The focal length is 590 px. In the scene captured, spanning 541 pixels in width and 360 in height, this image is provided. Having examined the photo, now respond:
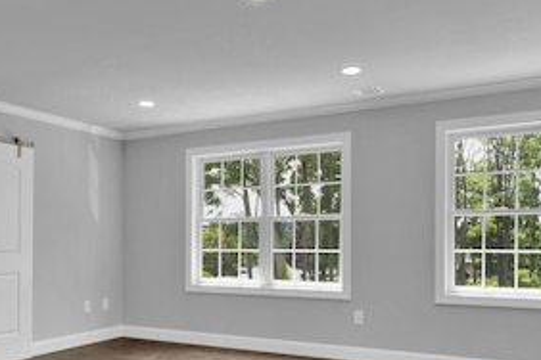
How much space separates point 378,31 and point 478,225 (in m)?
2.34

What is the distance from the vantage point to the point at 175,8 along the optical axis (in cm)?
347

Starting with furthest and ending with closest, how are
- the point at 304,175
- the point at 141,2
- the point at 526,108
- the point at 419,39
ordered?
the point at 304,175 > the point at 526,108 > the point at 419,39 > the point at 141,2

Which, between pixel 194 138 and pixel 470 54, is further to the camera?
pixel 194 138

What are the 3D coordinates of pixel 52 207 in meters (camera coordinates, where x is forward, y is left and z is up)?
(6.06, 2.32, -0.30)

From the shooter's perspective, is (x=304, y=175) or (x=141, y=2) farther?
(x=304, y=175)

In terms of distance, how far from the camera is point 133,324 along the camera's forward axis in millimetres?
6919

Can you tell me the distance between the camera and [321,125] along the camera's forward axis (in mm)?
6122

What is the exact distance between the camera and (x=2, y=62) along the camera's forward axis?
437 cm

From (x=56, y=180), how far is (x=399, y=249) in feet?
11.8

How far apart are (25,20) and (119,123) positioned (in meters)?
3.08

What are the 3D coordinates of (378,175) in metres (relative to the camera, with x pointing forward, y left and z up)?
(5.78, -1.02, 0.03)

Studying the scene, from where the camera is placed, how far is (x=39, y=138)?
597 cm

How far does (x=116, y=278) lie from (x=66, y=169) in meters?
1.49

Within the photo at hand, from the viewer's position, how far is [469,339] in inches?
207

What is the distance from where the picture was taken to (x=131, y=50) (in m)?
4.17

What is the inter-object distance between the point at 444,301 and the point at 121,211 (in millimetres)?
3868

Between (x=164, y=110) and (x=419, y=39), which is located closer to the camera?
(x=419, y=39)

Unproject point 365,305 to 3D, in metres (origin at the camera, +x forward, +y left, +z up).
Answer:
(5.70, -0.91, -1.23)

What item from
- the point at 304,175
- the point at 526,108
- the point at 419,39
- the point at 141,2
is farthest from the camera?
the point at 304,175

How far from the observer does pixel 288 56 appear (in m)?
4.40

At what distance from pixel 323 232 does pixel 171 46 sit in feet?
9.05

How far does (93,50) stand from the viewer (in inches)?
163
